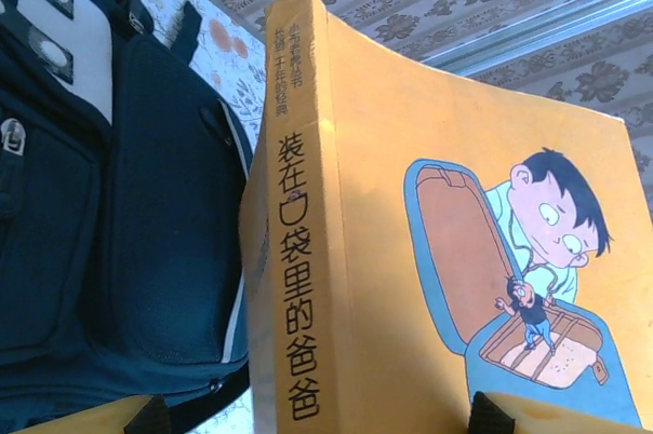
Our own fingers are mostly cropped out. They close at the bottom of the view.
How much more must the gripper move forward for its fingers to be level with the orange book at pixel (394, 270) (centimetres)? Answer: 1.5 centimetres
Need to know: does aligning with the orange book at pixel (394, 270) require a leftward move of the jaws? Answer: nope
